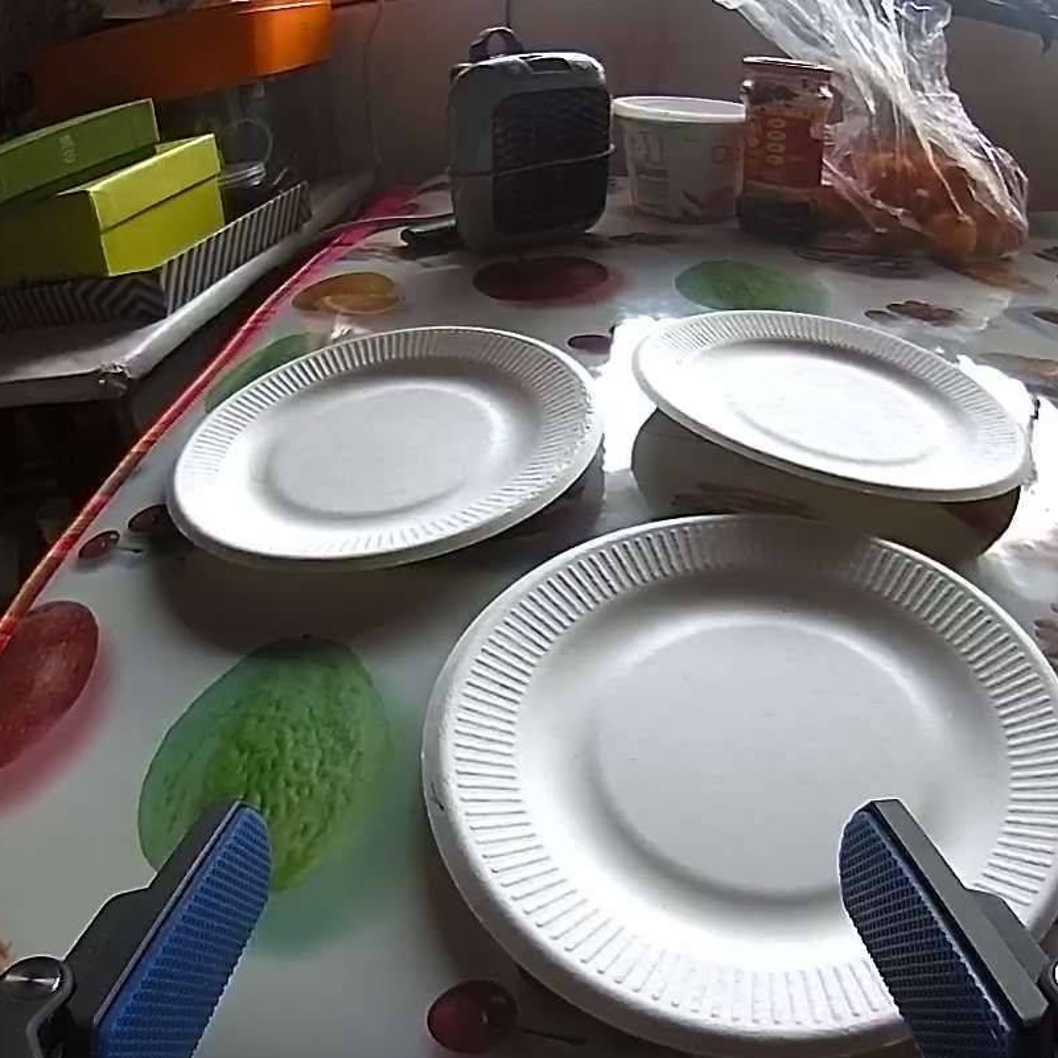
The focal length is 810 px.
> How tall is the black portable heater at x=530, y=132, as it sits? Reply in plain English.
The black portable heater at x=530, y=132 stands 12.8 cm high.
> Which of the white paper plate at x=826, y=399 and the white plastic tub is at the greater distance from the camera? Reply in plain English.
Given the white paper plate at x=826, y=399 and the white plastic tub, the farther one from the lens is the white plastic tub.
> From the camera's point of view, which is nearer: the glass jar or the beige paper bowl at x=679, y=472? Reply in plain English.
Comparing the glass jar and the beige paper bowl at x=679, y=472, the smaller distance from the camera belongs to the beige paper bowl.
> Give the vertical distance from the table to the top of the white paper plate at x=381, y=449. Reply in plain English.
The top of the white paper plate at x=381, y=449 is 1.8 cm above the table.
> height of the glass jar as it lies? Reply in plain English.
The glass jar stands 12.5 cm high.
